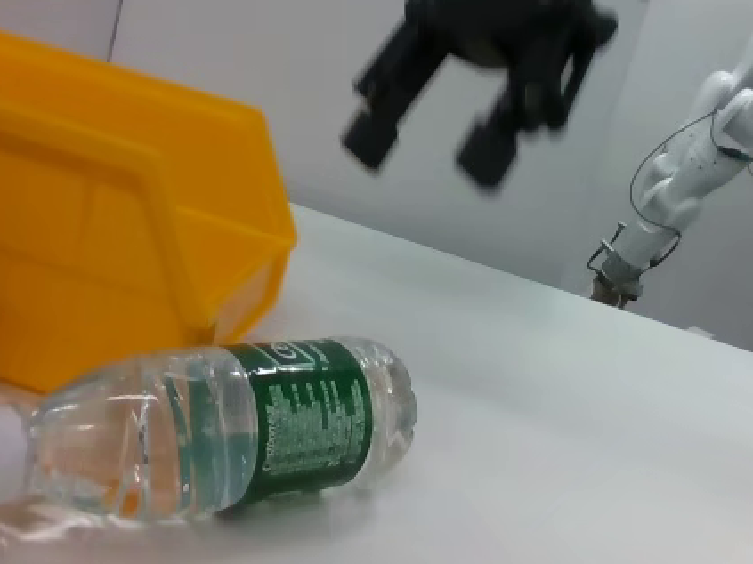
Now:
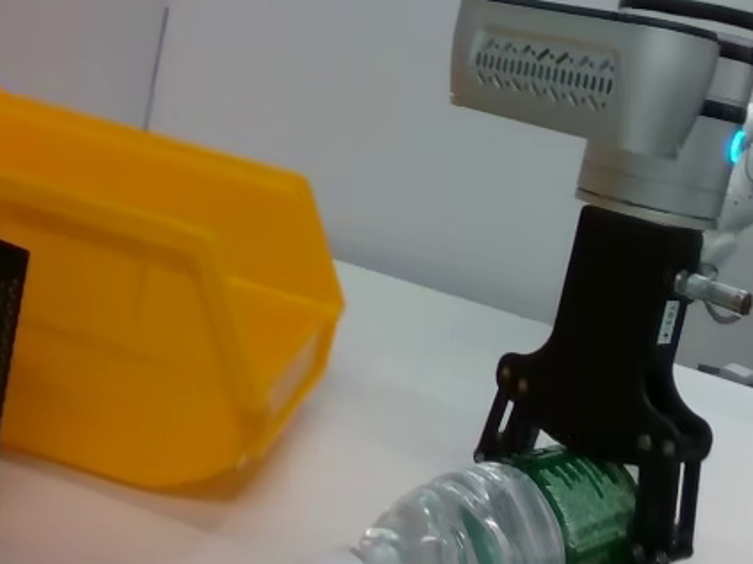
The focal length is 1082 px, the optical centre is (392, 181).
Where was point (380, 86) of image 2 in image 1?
[344, 32]
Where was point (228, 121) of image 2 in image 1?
[191, 64]
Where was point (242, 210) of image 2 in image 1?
[197, 141]
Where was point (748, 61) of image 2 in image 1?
moved
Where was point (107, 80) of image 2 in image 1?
[68, 18]
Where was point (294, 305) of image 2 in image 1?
[247, 236]
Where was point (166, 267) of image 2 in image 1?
[114, 187]
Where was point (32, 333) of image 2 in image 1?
out of view
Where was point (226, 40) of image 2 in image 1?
out of view
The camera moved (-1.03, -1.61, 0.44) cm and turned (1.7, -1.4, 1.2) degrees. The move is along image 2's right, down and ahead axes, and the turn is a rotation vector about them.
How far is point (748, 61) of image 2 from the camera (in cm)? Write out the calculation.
Same point in image 1: it moved, so can't triangulate
Depth by eye ≈ 38.5 cm
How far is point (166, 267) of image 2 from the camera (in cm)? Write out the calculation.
Same point in image 1: (114, 187)
Lens distortion: small
With the camera's turn undone = (114, 187) rotated by (-1.7, 1.4, -1.2) degrees = (142, 225)
Disparity in y = 225 - 267 = -42 px
Pixels from centre = 225 - 181 = 44 px
Depth = (focal length × move down - pixels from centre × move ahead) / disparity = (1082 × (-1.61) - 44 × 0.44) / (-42) = (-1742.02 - 19.36) / (-42) = -1761.38 / (-42) = 41.9 cm
